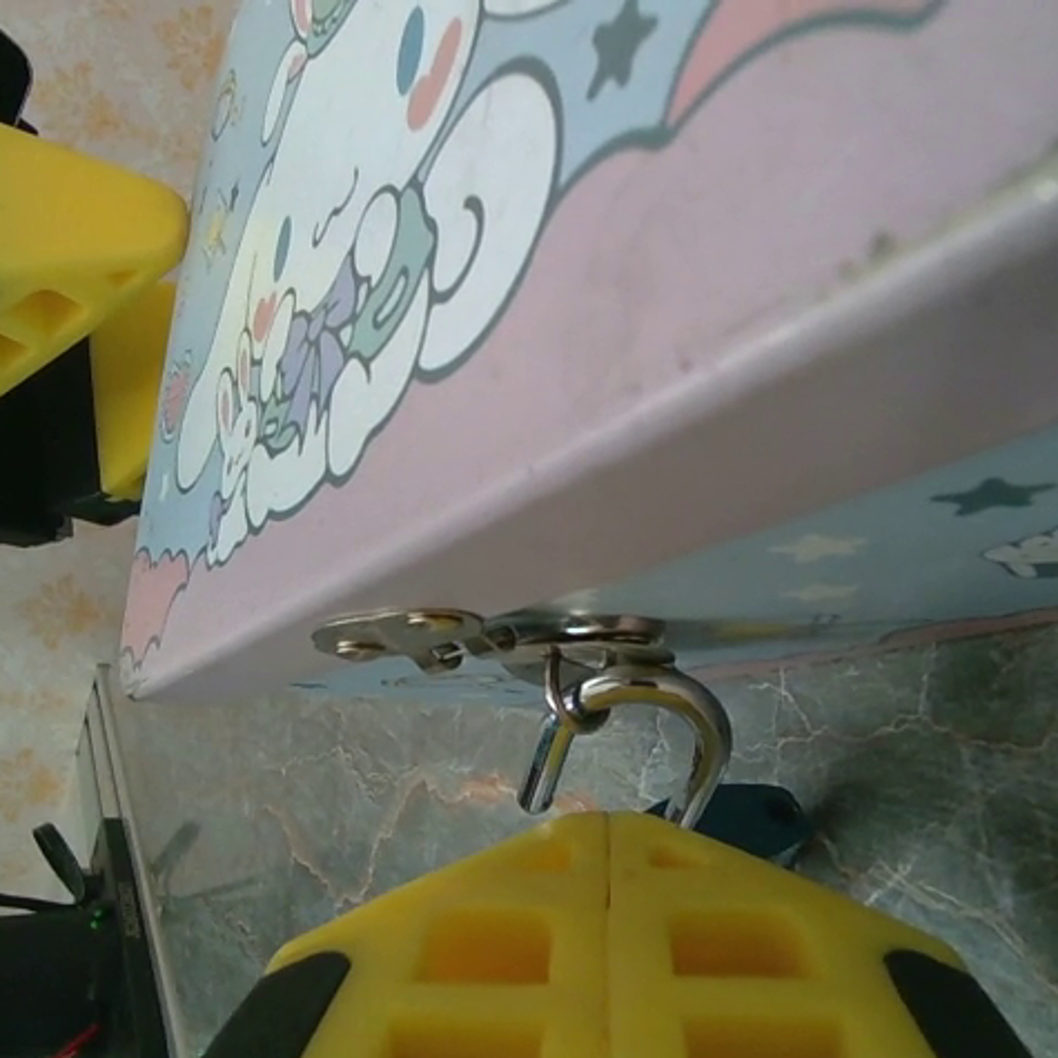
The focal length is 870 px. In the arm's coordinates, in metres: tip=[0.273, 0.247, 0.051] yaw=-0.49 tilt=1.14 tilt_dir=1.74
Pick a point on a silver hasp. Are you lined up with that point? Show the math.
Silver hasp: pixel (448, 642)
Spot straight below the gripper: (835, 852)
Offset right in the image ≈ 0.006 m (as if seen from straight overhead; perspective puts the point's pixel left of the landing spot)
Offset up in the image ≈ 0.019 m
Image right, in the arm's axes = (cos(yaw), sin(yaw)) = (cos(-0.49), sin(-0.49)) = (0.882, -0.471)
Image up, in the arm's axes = (-sin(yaw), cos(yaw)) = (0.471, 0.882)
Move = offset right × image right + offset up × image up = 0.006 × (0.882, -0.471) + 0.019 × (0.471, 0.882) = (0.014, 0.014) m
Goal = tip + move = (0.273, 0.247) + (0.014, 0.014) = (0.287, 0.261) m
Length of the move = √(0.014² + 0.014²) = 0.01980 m
Lined up (within 0.02 m)? 0.01980 < 0.02, so yes
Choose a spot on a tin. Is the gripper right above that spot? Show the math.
Tin: pixel (782, 290)
Spot straight below the gripper: (835, 852)
Offset right in the image ≈ 0.060 m (as if seen from straight overhead; perspective puts the point's pixel left of the landing spot)
Offset up in the image ≈ 0.022 m
Image right, in the arm's axes = (cos(yaw), sin(yaw)) = (cos(-0.49), sin(-0.49)) = (0.882, -0.471)
Image up, in the arm's axes = (-sin(yaw), cos(yaw)) = (0.471, 0.882)
Move = offset right × image right + offset up × image up = 0.060 × (0.882, -0.471) + 0.022 × (0.471, 0.882) = (0.063, -0.009) m
Goal = tip + move = (0.273, 0.247) + (0.063, -0.009) = (0.336, 0.238) m
Length of the move = √(0.063² + (-0.009)²) = 0.064 m
Lined up (within 0.02 m)? 0.064 ≥ 0.02, so no
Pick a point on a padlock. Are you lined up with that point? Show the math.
Padlock: pixel (638, 725)
Spot straight below the gripper: (835, 852)
Offset right in the image ≈ -0.040 m
Offset up in the image ≈ 0.020 m
Image right, in the arm's axes = (cos(yaw), sin(yaw)) = (cos(-0.49), sin(-0.49)) = (0.882, -0.471)
Image up, in the arm's axes = (-sin(yaw), cos(yaw)) = (0.471, 0.882)
Move = offset right × image right + offset up × image up = -0.040 × (0.882, -0.471) + 0.020 × (0.471, 0.882) = (-0.026, 0.036) m
Goal = tip + move = (0.273, 0.247) + (-0.026, 0.036) = (0.247, 0.283) m
Length of the move = √((-0.026)² + 0.036²) = 0.044 m
Lined up (within 0.02 m)? 0.044 ≥ 0.02, so no
